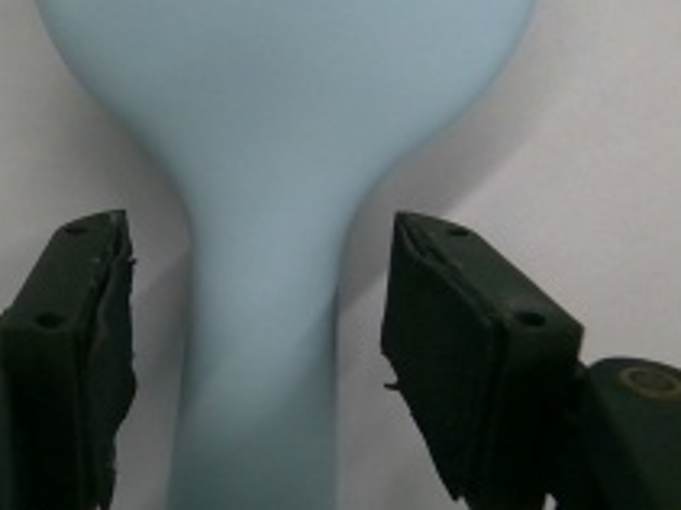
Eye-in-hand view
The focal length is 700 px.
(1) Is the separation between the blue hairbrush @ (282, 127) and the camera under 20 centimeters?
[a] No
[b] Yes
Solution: b
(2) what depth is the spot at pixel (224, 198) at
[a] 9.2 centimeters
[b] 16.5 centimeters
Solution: a
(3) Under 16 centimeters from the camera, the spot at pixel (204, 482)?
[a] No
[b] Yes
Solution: b
